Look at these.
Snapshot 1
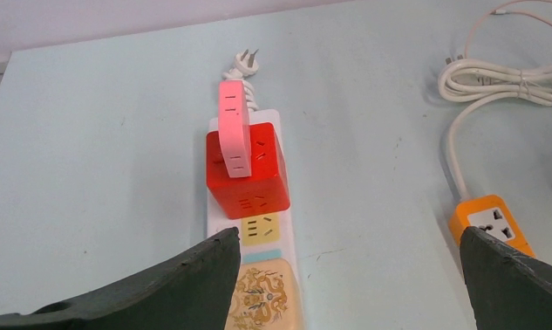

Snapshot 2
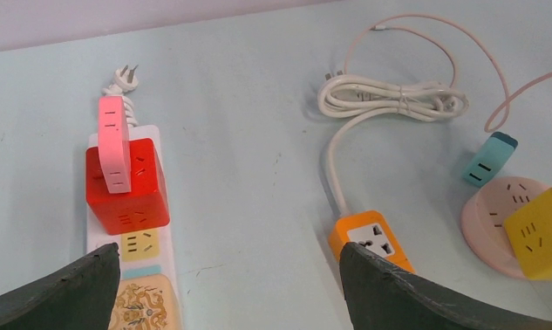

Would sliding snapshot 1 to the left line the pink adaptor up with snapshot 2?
Yes
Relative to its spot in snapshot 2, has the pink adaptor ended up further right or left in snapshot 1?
Right
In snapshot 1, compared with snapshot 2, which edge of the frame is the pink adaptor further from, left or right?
Left
